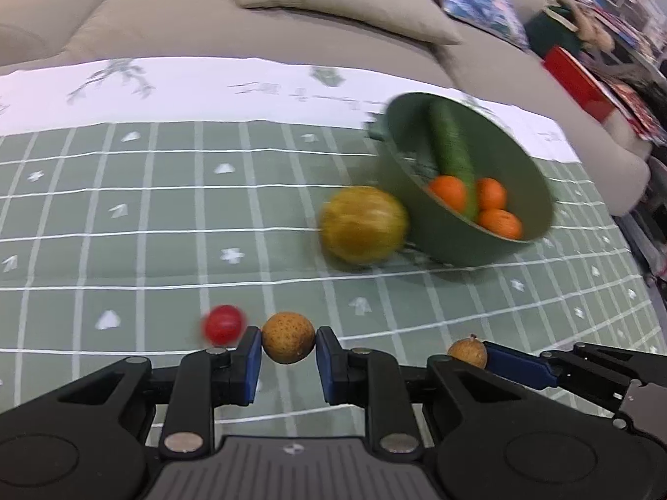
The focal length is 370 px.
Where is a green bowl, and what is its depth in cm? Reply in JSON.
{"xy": [443, 233], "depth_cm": 27.8}
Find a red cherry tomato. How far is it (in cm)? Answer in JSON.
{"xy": [223, 324], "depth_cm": 23.7}
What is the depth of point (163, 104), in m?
0.384
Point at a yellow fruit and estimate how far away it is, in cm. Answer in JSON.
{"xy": [363, 224], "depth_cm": 26.5}
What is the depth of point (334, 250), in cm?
28.7
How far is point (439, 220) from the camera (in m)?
0.269
